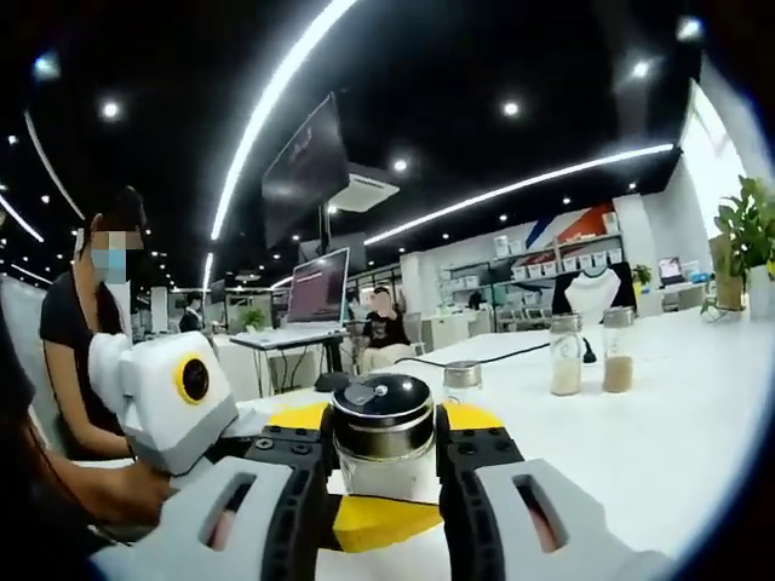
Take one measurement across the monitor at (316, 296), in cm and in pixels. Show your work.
True size ≈ 21.0 cm
Edges: (314, 321), (320, 258)
Size in the image = √((320 − 314)² + (321 − 258)²) = 63 px
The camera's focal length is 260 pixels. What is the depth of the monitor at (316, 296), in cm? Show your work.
Distance = focal length × true size / size in the image = 260 × 21.0 / 63 = 86.7 cm
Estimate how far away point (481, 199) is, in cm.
365.3
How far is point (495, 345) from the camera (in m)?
0.820
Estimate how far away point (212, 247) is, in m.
4.736
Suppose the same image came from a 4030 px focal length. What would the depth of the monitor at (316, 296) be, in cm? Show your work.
Distance = focal length × true size / size in the image = 4030 × 21.0 / 63 = 1343.3 cm
